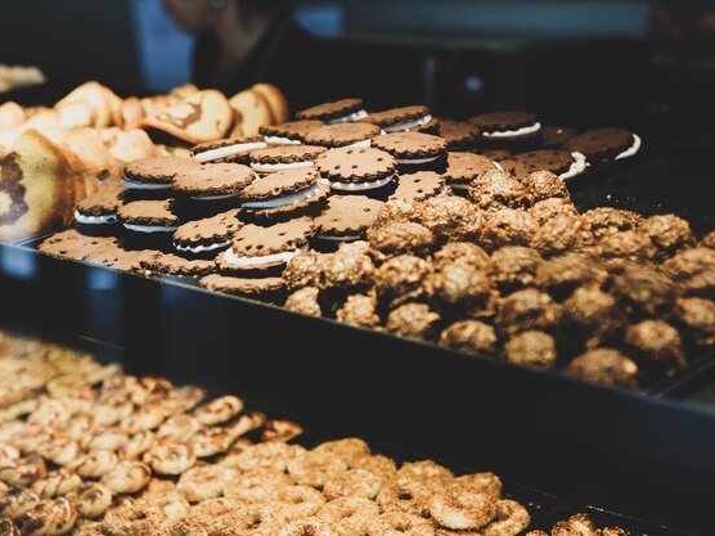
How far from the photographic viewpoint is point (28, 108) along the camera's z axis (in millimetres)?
2748

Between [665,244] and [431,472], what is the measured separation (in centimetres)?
71

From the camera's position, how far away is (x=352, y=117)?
8.04ft

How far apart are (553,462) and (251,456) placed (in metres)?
0.72

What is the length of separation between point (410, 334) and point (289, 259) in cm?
44

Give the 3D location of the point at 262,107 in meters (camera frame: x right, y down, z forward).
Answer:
(-0.30, -0.51, 2.72)

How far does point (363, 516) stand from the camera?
1767mm

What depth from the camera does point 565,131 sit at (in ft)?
7.92

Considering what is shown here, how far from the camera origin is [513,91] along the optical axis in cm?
360

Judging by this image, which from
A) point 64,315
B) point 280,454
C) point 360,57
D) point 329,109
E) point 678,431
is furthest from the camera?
point 360,57

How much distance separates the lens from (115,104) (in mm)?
2766

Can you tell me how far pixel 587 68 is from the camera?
154 inches

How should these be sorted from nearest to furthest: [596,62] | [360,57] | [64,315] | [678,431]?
[678,431], [64,315], [360,57], [596,62]

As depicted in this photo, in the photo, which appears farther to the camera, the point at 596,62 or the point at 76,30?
the point at 596,62

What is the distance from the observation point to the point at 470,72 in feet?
12.2

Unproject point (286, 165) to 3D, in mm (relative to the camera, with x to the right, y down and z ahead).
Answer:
(-169, -244, 2044)

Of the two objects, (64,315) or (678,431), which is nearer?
(678,431)

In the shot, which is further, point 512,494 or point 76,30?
point 76,30

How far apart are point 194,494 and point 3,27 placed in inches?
79.8

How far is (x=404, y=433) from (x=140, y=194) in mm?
845

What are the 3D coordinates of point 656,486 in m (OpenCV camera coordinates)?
(0.53, 0.38, 1.51)

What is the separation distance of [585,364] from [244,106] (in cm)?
185

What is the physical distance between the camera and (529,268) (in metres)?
1.35
